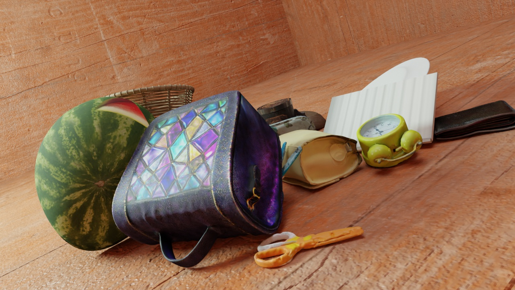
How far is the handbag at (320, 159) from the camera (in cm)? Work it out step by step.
Edge pixels: (282, 160), (361, 160)
Actual size across the line of sight ≈ 13.1 cm
Apparent size = 361 − 282 = 79 px
Focal length ≈ 370 px
Distance from the camera = focal length × actual size ÷ apparent size = 370 × 13.1 ÷ 79 = 61.4 cm
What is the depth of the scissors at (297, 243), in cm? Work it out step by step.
Edge pixels: (258, 265), (358, 227)
Actual size across the line of sight ≈ 12.2 cm
Apparent size = √((358 − 258)² + (265 − 227)²) = 107 px
Distance from the camera = focal length × actual size ÷ apparent size = 370 × 12.2 ÷ 107 = 42.2 cm
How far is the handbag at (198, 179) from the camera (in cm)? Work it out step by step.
Edge pixels: (196, 101), (195, 265)
Actual size across the line of sight ≈ 22.7 cm
Apparent size = √((196 − 195)² + (265 − 101)²) = 164 px
Distance from the camera = focal length × actual size ÷ apparent size = 370 × 22.7 ÷ 164 = 51.2 cm
